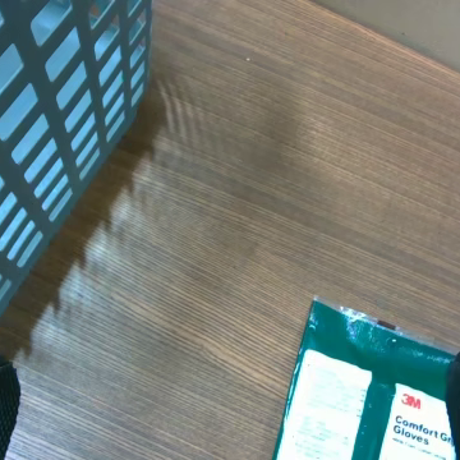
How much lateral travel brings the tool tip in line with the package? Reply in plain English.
About 10 cm to the right, I think.
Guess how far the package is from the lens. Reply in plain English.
Maybe 30 cm.
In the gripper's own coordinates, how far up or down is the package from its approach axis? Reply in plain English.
Move 18 cm down.
